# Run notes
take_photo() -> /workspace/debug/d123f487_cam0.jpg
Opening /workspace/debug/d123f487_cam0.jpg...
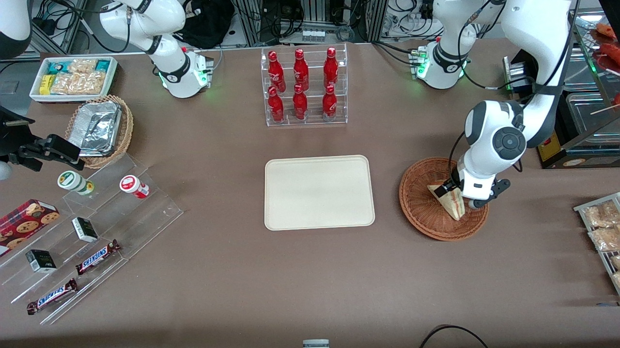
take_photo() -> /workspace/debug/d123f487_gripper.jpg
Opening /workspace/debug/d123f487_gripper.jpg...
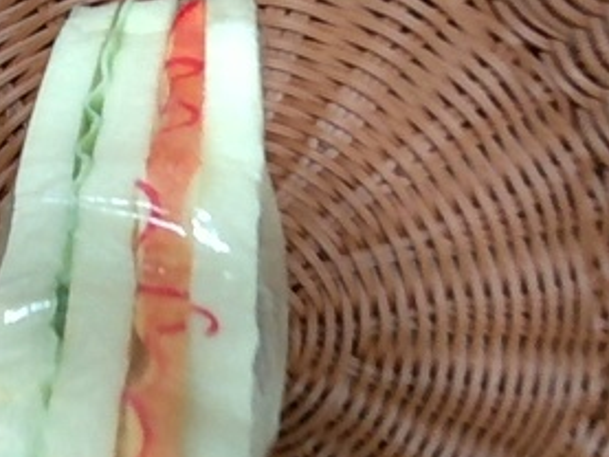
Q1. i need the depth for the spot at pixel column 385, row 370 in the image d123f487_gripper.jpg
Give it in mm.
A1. 241 mm.

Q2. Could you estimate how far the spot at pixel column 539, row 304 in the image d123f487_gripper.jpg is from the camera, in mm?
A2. 236 mm.

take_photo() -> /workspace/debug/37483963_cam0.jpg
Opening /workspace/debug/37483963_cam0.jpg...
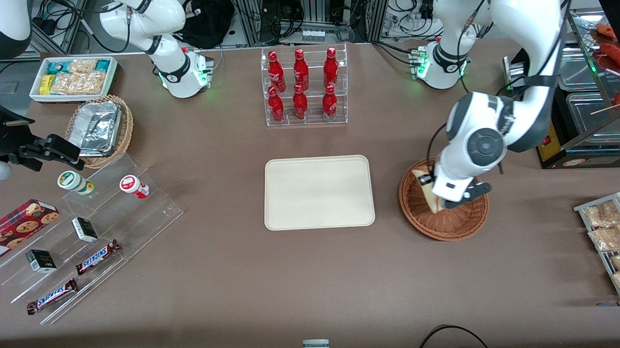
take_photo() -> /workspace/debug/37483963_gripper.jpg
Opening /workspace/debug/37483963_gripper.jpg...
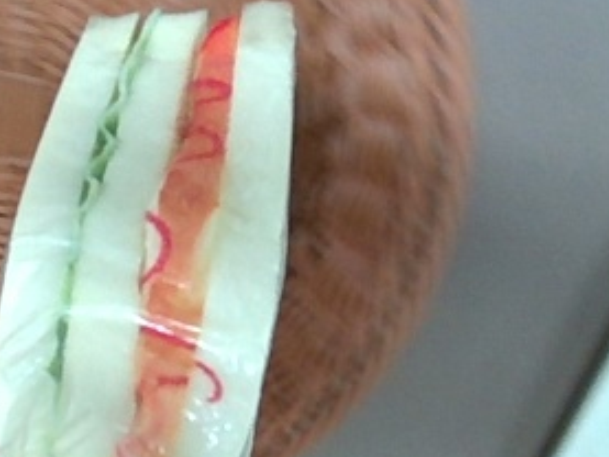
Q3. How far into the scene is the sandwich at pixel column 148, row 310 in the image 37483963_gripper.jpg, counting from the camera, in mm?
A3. 133 mm.

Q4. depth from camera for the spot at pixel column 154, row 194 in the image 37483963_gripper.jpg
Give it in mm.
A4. 144 mm.

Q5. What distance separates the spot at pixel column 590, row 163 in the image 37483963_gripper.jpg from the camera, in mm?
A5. 315 mm.

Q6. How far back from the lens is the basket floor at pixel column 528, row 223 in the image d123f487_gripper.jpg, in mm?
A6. 233 mm.

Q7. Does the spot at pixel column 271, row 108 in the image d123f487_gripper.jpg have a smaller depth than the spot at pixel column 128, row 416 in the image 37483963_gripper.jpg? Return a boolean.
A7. False

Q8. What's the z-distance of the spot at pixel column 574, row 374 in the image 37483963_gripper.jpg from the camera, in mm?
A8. 338 mm.

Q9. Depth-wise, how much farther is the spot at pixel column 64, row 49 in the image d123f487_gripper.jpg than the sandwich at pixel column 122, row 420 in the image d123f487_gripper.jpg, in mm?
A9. 50 mm.

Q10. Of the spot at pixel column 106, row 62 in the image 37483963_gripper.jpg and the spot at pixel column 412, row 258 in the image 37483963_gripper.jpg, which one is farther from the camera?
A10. The spot at pixel column 412, row 258 in the image 37483963_gripper.jpg.

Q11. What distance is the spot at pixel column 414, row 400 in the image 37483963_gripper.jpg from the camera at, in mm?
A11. 342 mm.

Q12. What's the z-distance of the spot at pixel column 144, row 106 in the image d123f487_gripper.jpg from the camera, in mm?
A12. 174 mm.

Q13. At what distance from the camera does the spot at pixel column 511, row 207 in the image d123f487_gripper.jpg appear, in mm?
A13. 232 mm.

